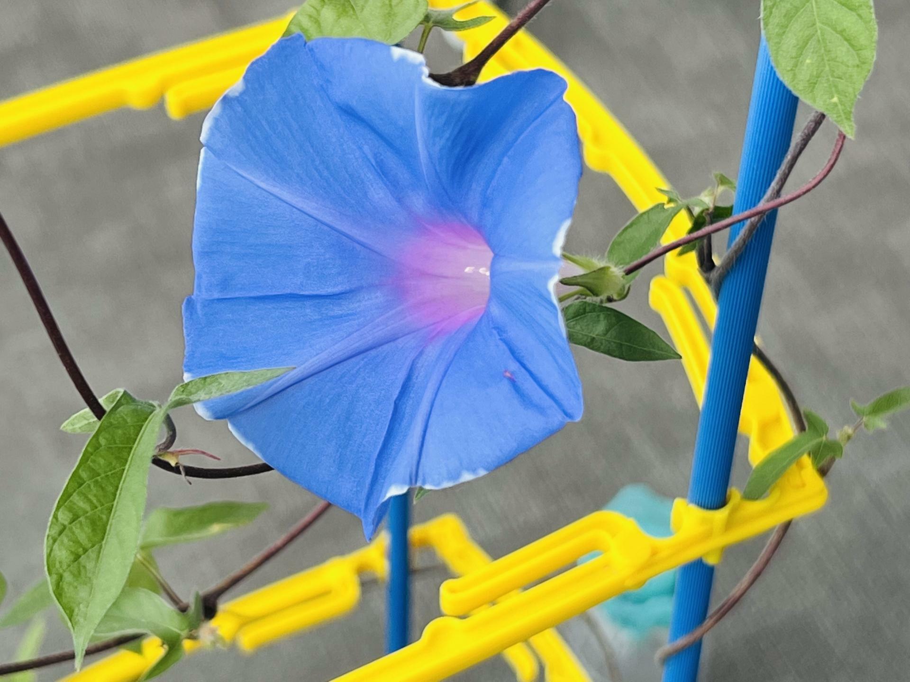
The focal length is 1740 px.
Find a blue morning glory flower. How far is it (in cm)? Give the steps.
Location: (384, 268)
Edge pixels: (366, 43), (373, 530)
Span in pixels = √((373 − 366)² + (530 − 43)²) = 487 px
Physical span ≈ 9.1 cm
Depth = focal length × physical span / span in pixels = 1740 × 9.1 / 487 = 32.5 cm
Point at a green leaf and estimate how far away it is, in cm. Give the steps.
Location: (102, 517)
Edge pixels: (77, 668), (132, 398)
Span in pixels = √((132 − 77)² + (668 − 398)²) = 276 px
Physical span ≈ 4.9 cm
Depth = focal length × physical span / span in pixels = 1740 × 4.9 / 276 = 30.9 cm
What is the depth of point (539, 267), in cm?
28.7
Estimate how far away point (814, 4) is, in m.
0.303
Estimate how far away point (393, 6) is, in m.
0.344
